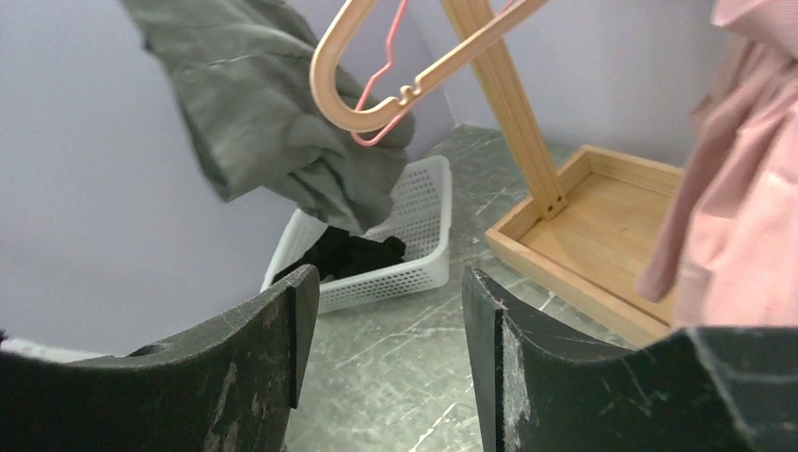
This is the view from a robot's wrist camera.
What is the Euclidean distance from the gripper fingertips to the cloth seen at <233, 46> in mm? -> 386 millimetres
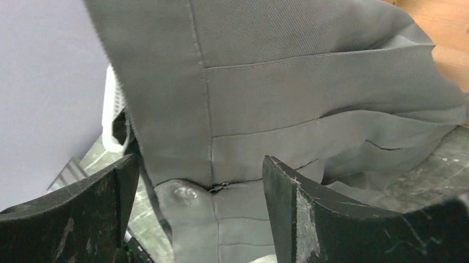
What is the Euclidean distance from the gripper fingertips to the cloth seen at <279, 69> in mm? -> 70 millimetres
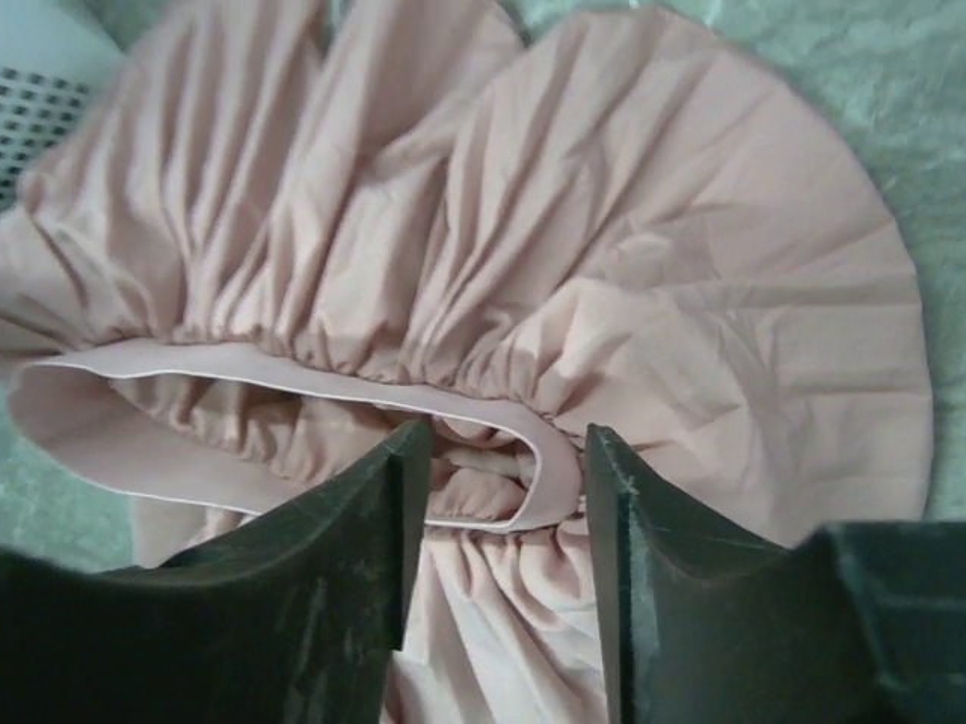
What is the Euclidean distance from the gripper fingertips to the pink ruffled garment seen at <443, 222> in mm? -> 138 millimetres
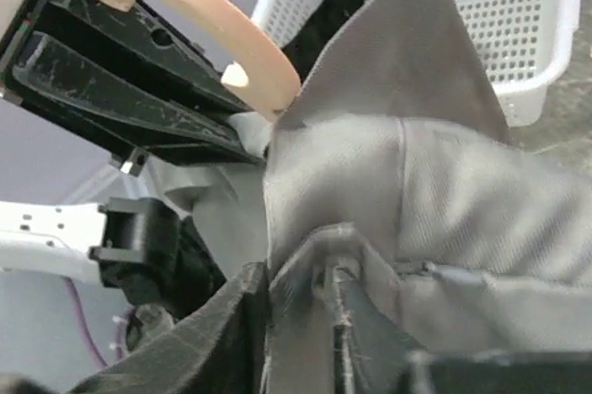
What is the Euclidean distance from the gripper fingertips to the cloth seen at <511, 257> in mm? -> 73 millimetres
